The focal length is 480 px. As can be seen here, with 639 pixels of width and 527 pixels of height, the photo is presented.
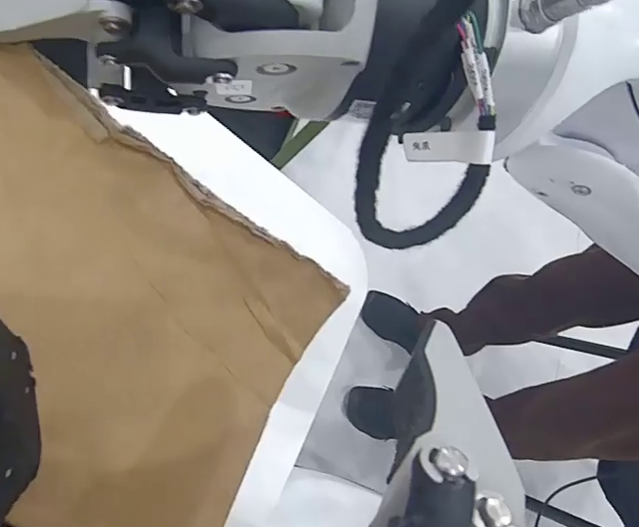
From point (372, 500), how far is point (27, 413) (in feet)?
2.305

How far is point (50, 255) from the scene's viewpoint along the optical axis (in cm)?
13.2

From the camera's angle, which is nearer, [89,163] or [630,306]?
[89,163]

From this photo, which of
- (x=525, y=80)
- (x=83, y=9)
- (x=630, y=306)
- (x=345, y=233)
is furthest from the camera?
(x=630, y=306)

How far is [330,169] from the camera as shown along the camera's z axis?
1340mm

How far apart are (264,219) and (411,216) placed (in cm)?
110.3

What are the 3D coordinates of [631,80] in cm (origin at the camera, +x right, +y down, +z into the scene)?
(10.2, -6.0, 18.9)

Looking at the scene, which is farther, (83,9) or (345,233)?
(345,233)

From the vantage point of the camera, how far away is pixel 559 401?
2.870ft

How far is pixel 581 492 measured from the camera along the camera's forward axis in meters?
1.476

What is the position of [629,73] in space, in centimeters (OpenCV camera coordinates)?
(9.8, -6.1, 18.4)

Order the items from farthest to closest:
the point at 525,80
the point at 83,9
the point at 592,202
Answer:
the point at 592,202 → the point at 525,80 → the point at 83,9

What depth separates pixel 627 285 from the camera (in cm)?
83.9

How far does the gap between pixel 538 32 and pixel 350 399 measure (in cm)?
99.1

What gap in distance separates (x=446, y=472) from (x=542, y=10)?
13.4 centimetres

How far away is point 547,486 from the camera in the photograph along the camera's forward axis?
1.371 meters

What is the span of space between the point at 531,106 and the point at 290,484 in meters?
0.598

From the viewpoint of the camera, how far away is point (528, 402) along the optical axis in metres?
0.931

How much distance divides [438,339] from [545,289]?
90.1 cm

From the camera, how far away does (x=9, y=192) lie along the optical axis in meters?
0.129

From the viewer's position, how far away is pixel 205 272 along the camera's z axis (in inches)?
6.32

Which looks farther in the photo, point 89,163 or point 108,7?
point 89,163

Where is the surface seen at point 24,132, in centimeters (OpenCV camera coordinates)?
(-9.0, -4.2, 13.5)
